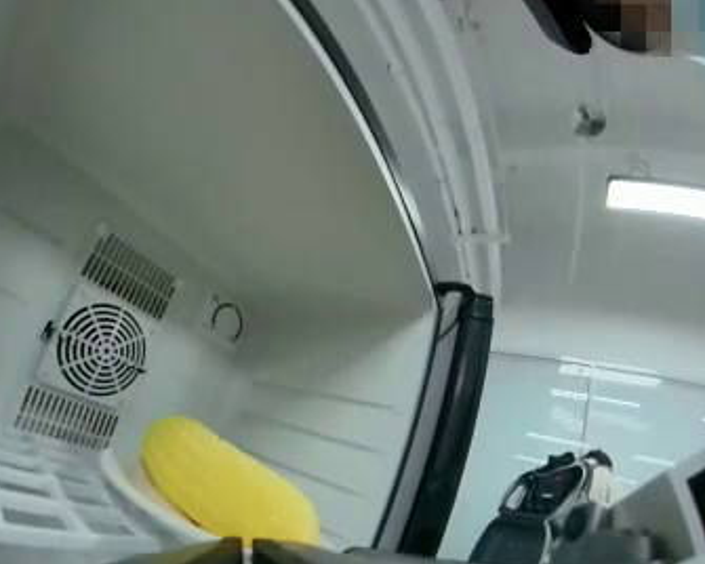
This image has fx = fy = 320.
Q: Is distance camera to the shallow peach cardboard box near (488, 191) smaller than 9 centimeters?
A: The camera can't see the shallow peach cardboard box from here.
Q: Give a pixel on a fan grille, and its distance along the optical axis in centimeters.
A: (95, 346), 19.7 centimeters
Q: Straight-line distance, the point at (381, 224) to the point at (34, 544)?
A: About 26.2 centimeters
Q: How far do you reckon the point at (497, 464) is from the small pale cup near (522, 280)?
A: I don't see a small pale cup.
